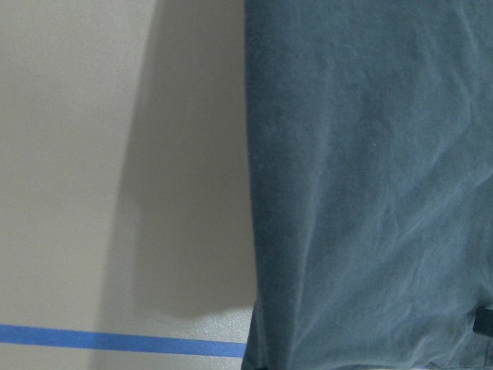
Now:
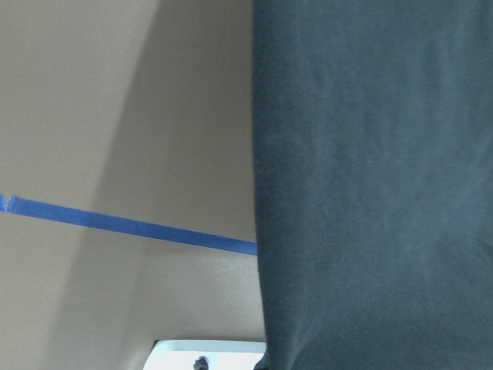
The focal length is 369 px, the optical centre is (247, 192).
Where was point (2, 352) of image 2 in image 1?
out of view
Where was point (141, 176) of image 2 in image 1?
[87, 280]
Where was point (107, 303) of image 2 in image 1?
out of view
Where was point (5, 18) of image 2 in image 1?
out of view
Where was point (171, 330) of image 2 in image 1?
out of view
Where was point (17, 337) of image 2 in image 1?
out of view
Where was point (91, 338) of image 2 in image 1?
out of view
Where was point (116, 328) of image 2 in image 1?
out of view
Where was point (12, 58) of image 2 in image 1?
out of view
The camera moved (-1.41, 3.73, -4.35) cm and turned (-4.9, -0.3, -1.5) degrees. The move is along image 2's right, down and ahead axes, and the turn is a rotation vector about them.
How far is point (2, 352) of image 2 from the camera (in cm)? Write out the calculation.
In image 1: out of view, so can't triangulate
Estimated depth ≈ 23.7 cm
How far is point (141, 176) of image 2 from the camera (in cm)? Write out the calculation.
In image 1: (87, 280)
Lens distortion: small
Corrected for the turn = (87, 280) rotated by (4.9, 0.3, 1.5) degrees = (90, 243)
Parallax in y = 243 - 176 = 67 px
Pixels from centre = 243 - 192 = 51 px
Depth = (focal length * move down - pixels from centre * move ahead) / parallax = (369 * 3.73 - 51 * (-4.35)) / 67 = (1376.37 - (-221.85)) / 67 = 1598.22 / 67 = 23.9 cm
